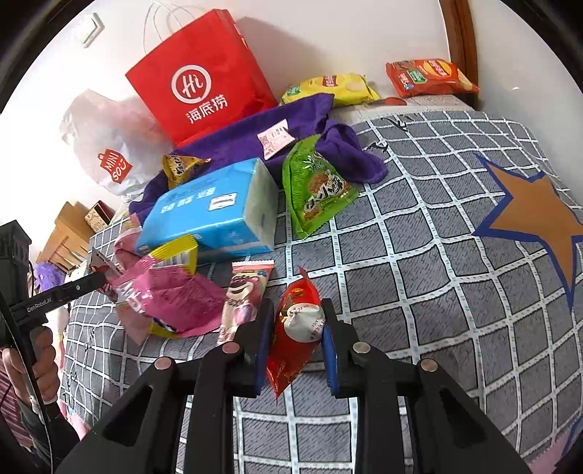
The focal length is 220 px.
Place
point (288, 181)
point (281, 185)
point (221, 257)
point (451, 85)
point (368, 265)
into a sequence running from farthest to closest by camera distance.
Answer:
point (451, 85)
point (281, 185)
point (221, 257)
point (288, 181)
point (368, 265)

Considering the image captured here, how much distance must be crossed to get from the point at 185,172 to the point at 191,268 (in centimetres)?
23.3

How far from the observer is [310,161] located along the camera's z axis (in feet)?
0.548

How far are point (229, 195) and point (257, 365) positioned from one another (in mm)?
150

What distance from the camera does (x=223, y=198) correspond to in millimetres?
184

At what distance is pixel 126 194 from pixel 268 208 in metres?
0.506

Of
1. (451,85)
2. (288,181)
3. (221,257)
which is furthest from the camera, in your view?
(451,85)

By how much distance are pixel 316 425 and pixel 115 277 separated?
250 millimetres

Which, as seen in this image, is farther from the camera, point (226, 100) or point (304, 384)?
point (226, 100)

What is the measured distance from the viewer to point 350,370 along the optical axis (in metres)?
0.068

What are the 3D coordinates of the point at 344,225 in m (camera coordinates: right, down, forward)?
(0.043, -0.021, 0.198)

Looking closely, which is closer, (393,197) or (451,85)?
(393,197)

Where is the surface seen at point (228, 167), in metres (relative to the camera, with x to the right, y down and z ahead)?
(-0.070, -0.083, 0.213)

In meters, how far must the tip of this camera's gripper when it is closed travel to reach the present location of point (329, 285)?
0.049

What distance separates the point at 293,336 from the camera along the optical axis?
0.311ft

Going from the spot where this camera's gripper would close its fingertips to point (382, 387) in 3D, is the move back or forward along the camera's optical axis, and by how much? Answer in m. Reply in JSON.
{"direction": "back", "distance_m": 0.075}

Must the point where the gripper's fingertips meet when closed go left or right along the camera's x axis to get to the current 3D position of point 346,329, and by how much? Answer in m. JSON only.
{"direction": "right", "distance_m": 0.020}

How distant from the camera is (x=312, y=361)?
13.6cm

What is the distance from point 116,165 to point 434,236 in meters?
0.620

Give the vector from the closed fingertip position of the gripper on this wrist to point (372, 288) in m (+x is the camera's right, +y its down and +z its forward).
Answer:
(0.055, -0.007, 0.028)

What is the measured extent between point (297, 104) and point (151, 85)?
0.299 m

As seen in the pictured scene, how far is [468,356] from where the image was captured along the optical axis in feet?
0.321

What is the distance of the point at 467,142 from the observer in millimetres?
203

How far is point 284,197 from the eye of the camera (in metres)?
0.248

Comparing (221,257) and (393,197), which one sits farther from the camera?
(221,257)

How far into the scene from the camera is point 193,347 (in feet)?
0.548

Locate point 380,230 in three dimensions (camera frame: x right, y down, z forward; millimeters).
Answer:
(71, -15, 180)
